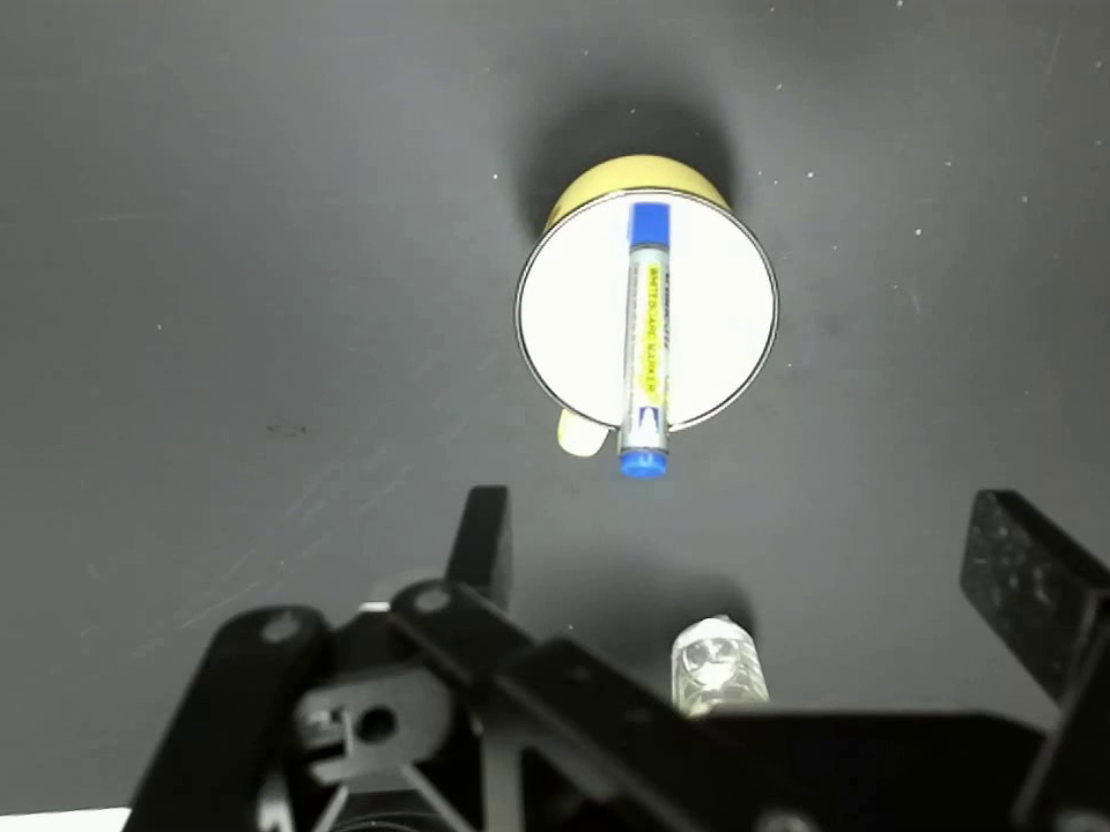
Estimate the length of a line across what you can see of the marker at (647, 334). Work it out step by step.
True size: about 9.5 cm
Edge pixels: (642, 478), (653, 204)
Apparent size = sqrt((653 - 642)^2 + (478 - 204)^2) = 274 px
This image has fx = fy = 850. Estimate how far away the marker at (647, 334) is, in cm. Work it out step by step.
Depth = focal length * true size / apparent size = 850 * 9.5 / 274 = 29.5 cm
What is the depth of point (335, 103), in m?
0.358
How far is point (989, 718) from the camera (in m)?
0.096
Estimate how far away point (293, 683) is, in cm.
9.7
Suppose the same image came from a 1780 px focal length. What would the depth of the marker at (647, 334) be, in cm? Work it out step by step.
Depth = focal length * true size / apparent size = 1780 * 9.5 / 274 = 61.7 cm
